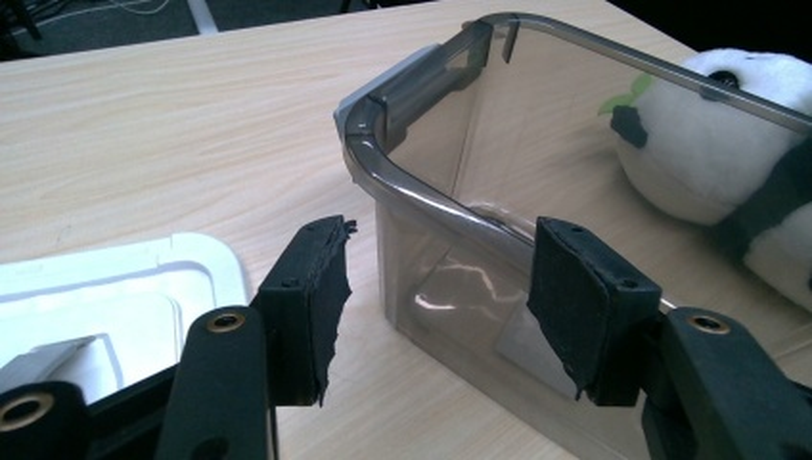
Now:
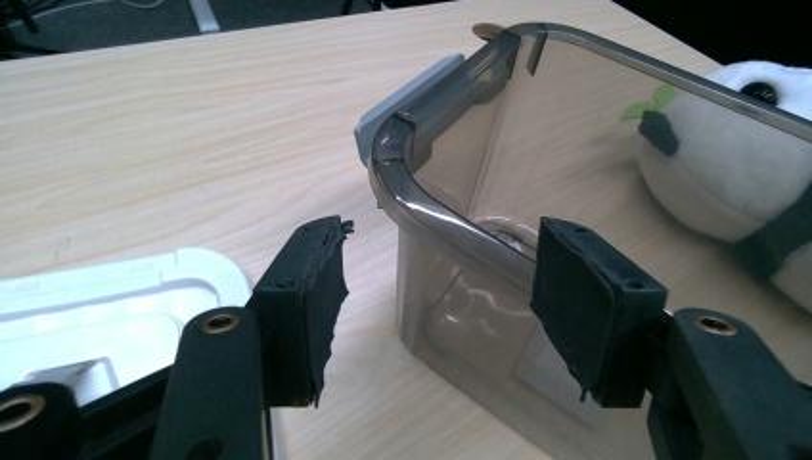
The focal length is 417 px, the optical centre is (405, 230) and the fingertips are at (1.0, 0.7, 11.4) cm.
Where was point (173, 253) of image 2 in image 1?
[169, 238]
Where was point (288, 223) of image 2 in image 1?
[280, 210]
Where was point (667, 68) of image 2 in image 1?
[638, 54]
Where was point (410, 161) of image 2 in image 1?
[383, 140]
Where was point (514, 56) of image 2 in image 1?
[487, 44]
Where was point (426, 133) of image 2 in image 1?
[400, 114]
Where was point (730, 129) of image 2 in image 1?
[693, 120]
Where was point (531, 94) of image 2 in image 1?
[508, 82]
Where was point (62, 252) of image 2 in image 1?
[63, 238]
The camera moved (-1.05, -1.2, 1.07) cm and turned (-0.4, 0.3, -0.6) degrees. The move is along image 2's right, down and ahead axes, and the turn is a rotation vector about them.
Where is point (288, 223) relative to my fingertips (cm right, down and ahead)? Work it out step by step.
Same point in image 1: (280, 210)
Lens distortion: small
Without the rotation = (280, 210) rotated by (0.4, -0.3, 0.6) degrees = (278, 206)
Parallax in y = 206 - 223 = -17 px
Pixels from centre = 206 - 230 = -24 px
Depth = (focal length × move down - pixels from centre × move ahead) / parallax = (417 × (-1.2) - (-24) × 1.07) / (-17) = (-500.4 - (-25.68)) / (-17) = -474.72 / (-17) = 27.9 cm
Right of the camera = (x - centre x) × depth / focal length = (288 - 405) × 27.9 / 417 = -7.8 cm
Down from the camera = (y - centre y) × depth / focal length = (223 - 230) × 27.9 / 417 = -0.5 cm
Offset = (right, down, depth) - fingertips = (-7.8, -0.5, 27.9) - (1.0, 0.7, 11.4) = (-8.8, -1.2, 16.5) cm
Between the fingers? no
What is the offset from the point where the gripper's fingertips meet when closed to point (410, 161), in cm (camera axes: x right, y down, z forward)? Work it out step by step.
Same point in image 1: (383, 140)
Lens distortion: small
Without the rotation = (383, 140) rotated by (0.4, -0.3, 0.6) degrees = (382, 137)
Parallax in x = 382 - 410 = -28 px
Pixels from centre = 382 - 405 = -23 px
Depth = (focal length × move right - pixels from centre × move ahead) / parallax = (417 × (-1.05) - (-23) × 1.07) / (-28) = (-437.85 - (-24.61)) / (-28) = -413.24 / (-28) = 14.8 cm
Right of the camera = (x - centre x) × depth / focal length = (410 - 405) × 14.8 / 417 = 0.2 cm
Down from the camera = (y - centre y) × depth / focal length = (161 - 230) × 14.8 / 417 = -2.4 cm
Offset = (right, down, depth) - fingertips = (0.2, -2.4, 14.8) - (1.0, 0.7, 11.4) = (-0.8, -3.1, 3.4) cm
Between the fingers? no
